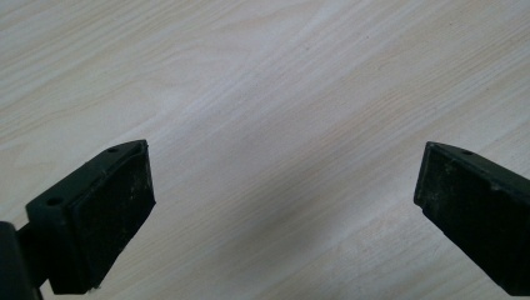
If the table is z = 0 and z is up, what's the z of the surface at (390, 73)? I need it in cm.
It's 0.0cm up.
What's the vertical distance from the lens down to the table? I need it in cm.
It's 16.3cm up.
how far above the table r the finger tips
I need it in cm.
I'd estimate 5.3cm.
